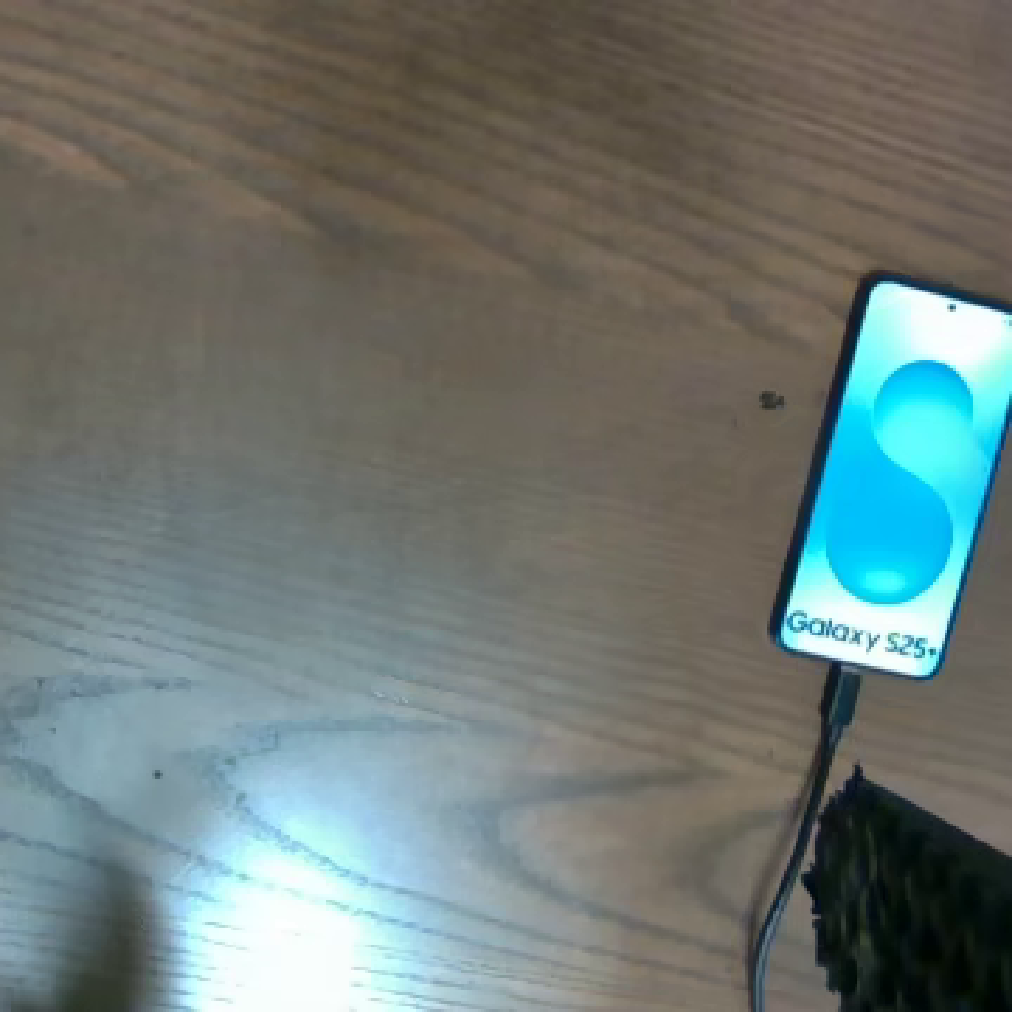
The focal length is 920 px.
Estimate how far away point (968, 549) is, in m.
0.379
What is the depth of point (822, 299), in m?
0.375
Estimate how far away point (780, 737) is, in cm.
39.0
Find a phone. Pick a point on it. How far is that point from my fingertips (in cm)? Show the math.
Where the fingertips would meet: at (369, 830), depth ≈ 9.5 cm
Phone: at (937, 349), depth ≈ 37.2 cm
Ahead = object depth - fingertip depth = 37.2 - 9.5 = 27.7 cm
Right of the fingertips ≈ 23.1 cm
Down from the fingertips ≈ -9.8 cm
Straight-line distance = √(ahead² + right² + down²) = √(27.7² + 23.1² + (-9.8)²) = 37.4 cm
